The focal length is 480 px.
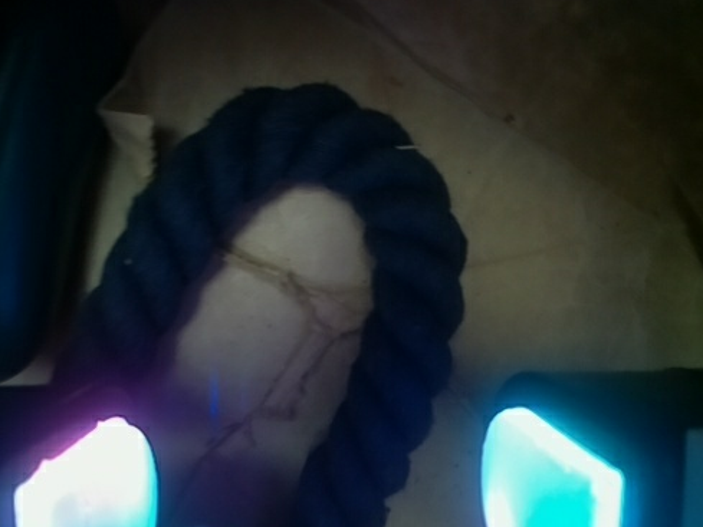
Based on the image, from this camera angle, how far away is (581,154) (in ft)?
0.372

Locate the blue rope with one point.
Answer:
[396,256]

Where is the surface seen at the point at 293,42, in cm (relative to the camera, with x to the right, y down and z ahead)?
(-1.3, -5.2, 10.9)

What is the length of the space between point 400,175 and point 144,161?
0.181 ft

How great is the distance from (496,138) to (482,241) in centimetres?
2.5

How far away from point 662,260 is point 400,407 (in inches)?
2.82

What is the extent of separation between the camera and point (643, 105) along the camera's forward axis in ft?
0.369

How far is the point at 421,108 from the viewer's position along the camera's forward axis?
0.112m

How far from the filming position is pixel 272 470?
0.351ft

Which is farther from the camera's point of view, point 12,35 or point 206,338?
point 206,338

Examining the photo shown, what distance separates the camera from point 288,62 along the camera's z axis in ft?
0.355

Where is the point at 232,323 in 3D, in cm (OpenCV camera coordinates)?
(-2.7, 1.4, 10.8)

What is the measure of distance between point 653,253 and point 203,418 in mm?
110

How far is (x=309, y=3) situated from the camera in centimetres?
11.0

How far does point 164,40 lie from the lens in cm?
10.6

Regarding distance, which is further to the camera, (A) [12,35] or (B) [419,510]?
(B) [419,510]

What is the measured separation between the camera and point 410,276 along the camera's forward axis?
0.310 feet
